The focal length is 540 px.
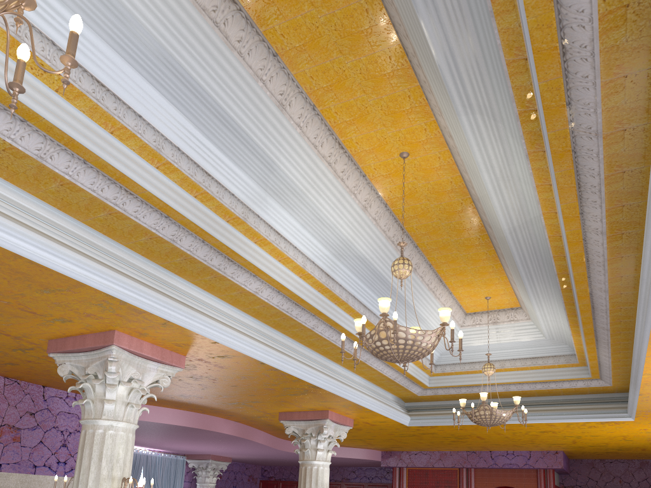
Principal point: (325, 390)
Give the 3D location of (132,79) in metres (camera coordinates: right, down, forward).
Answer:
(-1.32, -2.12, 3.71)

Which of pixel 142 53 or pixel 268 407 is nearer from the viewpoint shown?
pixel 142 53

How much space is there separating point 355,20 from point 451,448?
12.2 meters

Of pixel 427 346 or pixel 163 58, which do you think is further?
pixel 427 346

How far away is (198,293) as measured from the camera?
5.86m

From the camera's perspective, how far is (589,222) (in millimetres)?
4255

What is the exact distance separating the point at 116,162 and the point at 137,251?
118cm

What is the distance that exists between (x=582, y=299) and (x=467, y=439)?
23.4 feet

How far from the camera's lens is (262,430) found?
12.8m

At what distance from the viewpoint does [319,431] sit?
9.85 m

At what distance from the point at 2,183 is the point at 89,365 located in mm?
2240

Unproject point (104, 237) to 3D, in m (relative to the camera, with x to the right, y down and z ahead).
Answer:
(-1.93, -1.34, 4.75)

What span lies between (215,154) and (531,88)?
2.47 m

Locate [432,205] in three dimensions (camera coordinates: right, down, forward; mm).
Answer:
(1201, -2072, 6102)

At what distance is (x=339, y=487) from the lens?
19162 millimetres

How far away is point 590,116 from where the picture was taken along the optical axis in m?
3.08

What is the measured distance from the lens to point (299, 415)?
9.91 meters

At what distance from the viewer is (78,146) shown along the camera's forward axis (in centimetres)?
368

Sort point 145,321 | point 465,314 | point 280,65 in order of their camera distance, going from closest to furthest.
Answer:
point 280,65 < point 145,321 < point 465,314

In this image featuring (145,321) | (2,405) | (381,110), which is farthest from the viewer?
(2,405)

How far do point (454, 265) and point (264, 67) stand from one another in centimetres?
417

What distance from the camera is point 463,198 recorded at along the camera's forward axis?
594 centimetres

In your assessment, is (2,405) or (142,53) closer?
(142,53)
